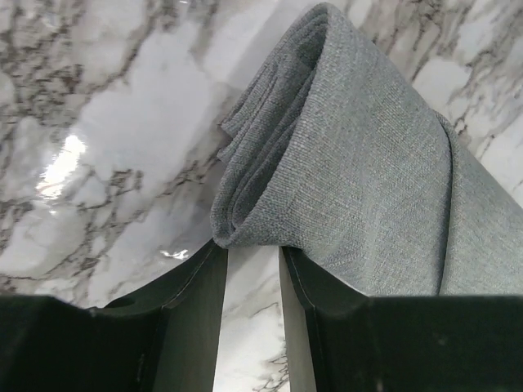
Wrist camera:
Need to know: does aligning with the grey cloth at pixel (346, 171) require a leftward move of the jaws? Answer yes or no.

no

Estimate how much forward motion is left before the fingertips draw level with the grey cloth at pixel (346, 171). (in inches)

0.3 inches from the fingertips.

